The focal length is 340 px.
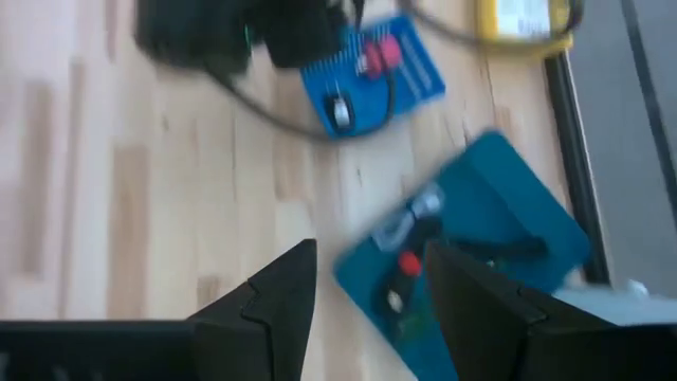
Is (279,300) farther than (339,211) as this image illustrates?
No

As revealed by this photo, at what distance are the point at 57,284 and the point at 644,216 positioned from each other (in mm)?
1990

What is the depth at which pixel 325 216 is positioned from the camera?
409 mm

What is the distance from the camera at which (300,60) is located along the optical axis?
24.4cm

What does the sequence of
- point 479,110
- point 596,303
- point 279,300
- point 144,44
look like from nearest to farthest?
point 279,300
point 144,44
point 596,303
point 479,110

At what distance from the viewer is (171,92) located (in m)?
0.402

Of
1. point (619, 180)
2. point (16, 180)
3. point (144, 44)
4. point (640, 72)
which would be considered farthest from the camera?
point (640, 72)

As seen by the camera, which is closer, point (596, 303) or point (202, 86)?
point (596, 303)

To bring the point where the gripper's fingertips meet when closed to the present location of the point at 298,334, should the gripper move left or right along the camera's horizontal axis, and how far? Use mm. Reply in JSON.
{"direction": "left", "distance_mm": 20}

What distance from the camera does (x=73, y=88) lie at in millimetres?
383

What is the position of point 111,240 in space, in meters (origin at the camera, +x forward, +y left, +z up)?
(0.363, 0.242, -0.051)

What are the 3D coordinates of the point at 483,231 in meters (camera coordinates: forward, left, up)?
(0.443, -0.187, -0.050)

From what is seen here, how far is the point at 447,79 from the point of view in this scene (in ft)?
1.554

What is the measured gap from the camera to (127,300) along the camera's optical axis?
1.167 feet

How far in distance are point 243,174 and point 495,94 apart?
0.361 metres

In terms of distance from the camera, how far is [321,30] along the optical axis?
9.05 inches

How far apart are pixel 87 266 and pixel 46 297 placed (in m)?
0.046

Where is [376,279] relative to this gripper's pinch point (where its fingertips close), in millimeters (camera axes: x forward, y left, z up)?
(296, -33, -84)

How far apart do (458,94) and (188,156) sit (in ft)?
1.174

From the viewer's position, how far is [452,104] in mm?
468

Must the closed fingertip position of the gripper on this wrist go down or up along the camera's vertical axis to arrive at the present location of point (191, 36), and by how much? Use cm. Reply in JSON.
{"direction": "up", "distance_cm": 9.5}

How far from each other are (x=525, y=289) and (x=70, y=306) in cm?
42.5

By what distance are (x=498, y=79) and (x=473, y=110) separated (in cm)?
6.7

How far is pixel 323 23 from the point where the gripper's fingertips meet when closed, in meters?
0.177

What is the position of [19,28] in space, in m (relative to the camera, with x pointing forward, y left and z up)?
(0.384, 0.358, 0.185)

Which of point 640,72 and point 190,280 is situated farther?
point 640,72

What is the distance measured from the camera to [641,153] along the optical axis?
1.554 meters
